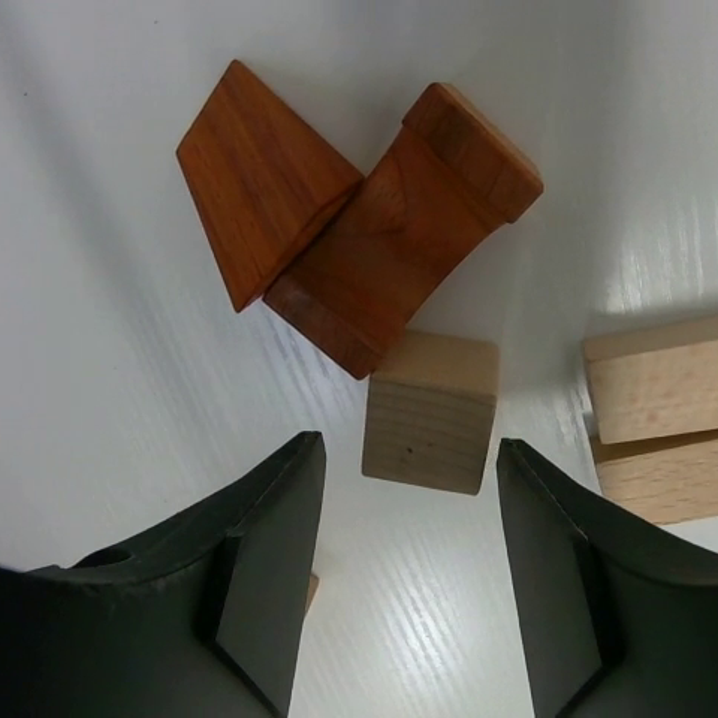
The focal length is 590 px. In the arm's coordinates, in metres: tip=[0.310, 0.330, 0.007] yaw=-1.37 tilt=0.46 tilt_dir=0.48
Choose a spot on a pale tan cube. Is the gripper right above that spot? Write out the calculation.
Pale tan cube: pixel (433, 389)
Where the gripper would land: (405, 451)
Error right in the picture ≈ 0.007 m
Error up in the picture ≈ 0.021 m
Picture right, in the arm's axes = (cos(yaw), sin(yaw)) = (cos(-1.37), sin(-1.37)) = (0.199, -0.980)
Picture up, in the arm's axes = (-sin(yaw), cos(yaw)) = (0.980, 0.199)
Move = error right × picture right + error up × picture up = 0.007 × (0.199, -0.980) + 0.021 × (0.980, 0.199) = (0.022, -0.003) m
Goal = tip + move = (0.310, 0.330) + (0.022, -0.003) = (0.332, 0.327) m
Distance to move = √(0.022² + (-0.003)²) = 0.022 m
Lined up (within 0.02 m)? 0.022 ≥ 0.02, so no
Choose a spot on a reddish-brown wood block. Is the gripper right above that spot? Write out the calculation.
Reddish-brown wood block: pixel (450, 180)
Where the gripper would land: (405, 451)
Error right in the picture ≈ 0.009 m
Error up in the picture ≈ 0.065 m
Picture right, in the arm's axes = (cos(yaw), sin(yaw)) = (cos(-1.37), sin(-1.37)) = (0.199, -0.980)
Picture up, in the arm's axes = (-sin(yaw), cos(yaw)) = (0.980, 0.199)
Move = error right × picture right + error up × picture up = 0.009 × (0.199, -0.980) + 0.065 × (0.980, 0.199) = (0.065, 0.004) m
Goal = tip + move = (0.310, 0.330) + (0.065, 0.004) = (0.375, 0.334) m
Distance to move = √(0.065² + 0.004²) = 0.065 m
Lined up (within 0.02 m)? 0.065 ≥ 0.02, so no
